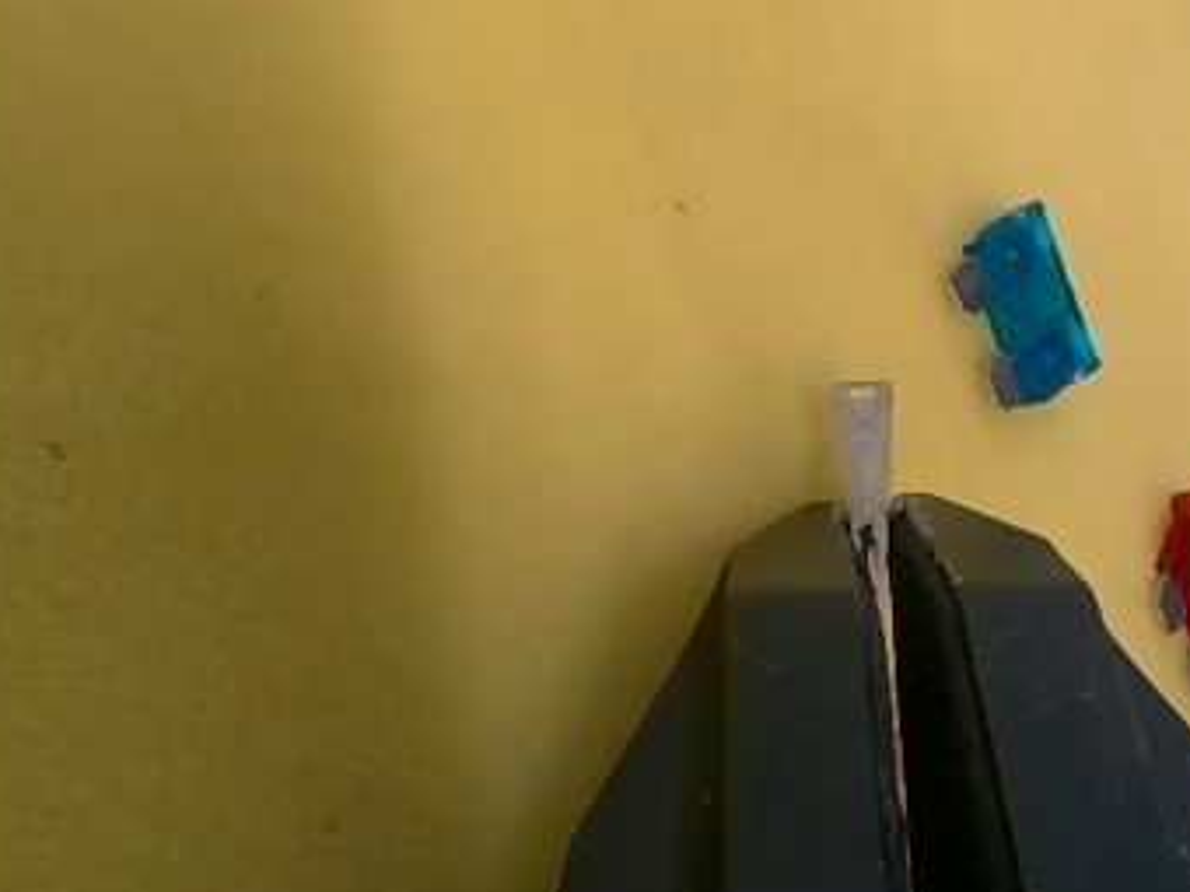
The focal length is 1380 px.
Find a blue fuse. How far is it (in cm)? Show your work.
Location: (1013, 281)
Edges: (990, 225), (1052, 396)
Apparent span = sqrt((1052 - 990)^2 + (396 - 225)^2) = 182 px
Actual span: about 1.8 cm
Distance = focal length * actual span / apparent span = 1380 * 1.8 / 182 = 13.6 cm
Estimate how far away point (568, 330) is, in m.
0.092
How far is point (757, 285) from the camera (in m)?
0.110
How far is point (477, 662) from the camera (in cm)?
8.0
